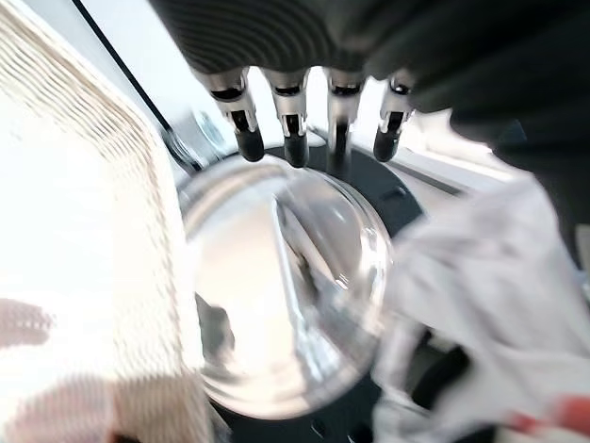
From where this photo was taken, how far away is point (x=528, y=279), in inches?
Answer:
5.5 inches.
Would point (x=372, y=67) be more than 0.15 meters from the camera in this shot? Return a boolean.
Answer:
False
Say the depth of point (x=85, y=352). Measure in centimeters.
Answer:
21.4 centimeters.
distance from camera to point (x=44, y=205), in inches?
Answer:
9.4 inches.
